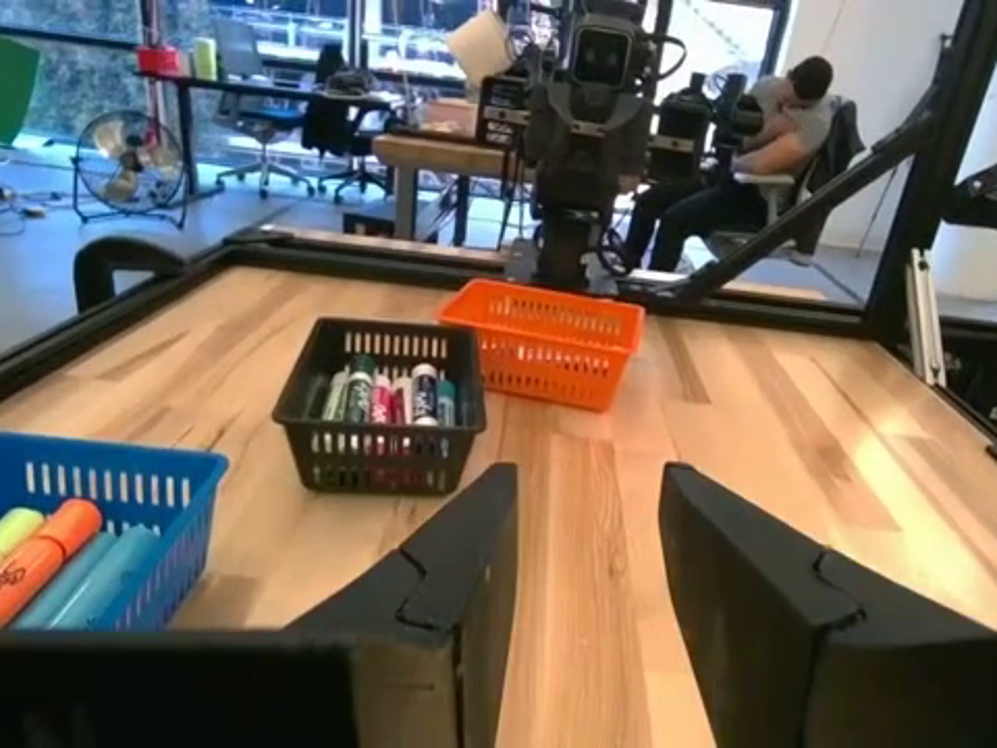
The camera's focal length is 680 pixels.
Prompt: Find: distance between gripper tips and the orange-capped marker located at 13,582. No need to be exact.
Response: Roughly 256 millimeters

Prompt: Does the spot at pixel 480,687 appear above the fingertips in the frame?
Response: No

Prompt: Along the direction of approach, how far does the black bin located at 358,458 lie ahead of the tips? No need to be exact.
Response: Roughly 236 millimeters

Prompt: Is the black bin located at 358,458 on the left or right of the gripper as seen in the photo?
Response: Left

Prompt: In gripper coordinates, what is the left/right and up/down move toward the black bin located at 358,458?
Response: Left: 106 millimeters / down: 111 millimeters

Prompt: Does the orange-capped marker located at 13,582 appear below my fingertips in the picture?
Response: Yes

